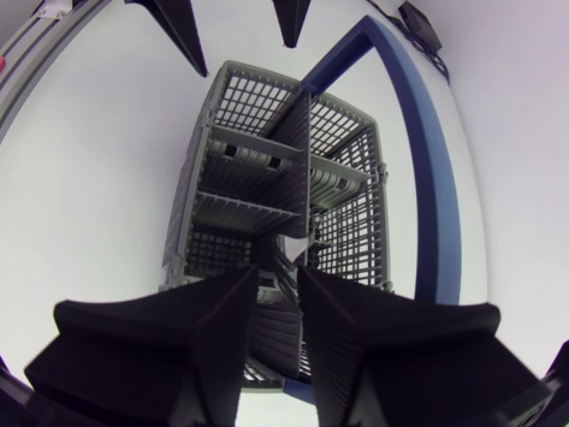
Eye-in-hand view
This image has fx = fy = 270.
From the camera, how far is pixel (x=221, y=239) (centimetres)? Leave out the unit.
25.9
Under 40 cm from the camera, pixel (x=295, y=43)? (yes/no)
yes
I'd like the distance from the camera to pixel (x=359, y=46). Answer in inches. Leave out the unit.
5.9
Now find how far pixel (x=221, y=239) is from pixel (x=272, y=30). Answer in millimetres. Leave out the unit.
370
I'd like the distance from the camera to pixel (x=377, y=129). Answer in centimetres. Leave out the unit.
23.5
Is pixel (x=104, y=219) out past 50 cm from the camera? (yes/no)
no
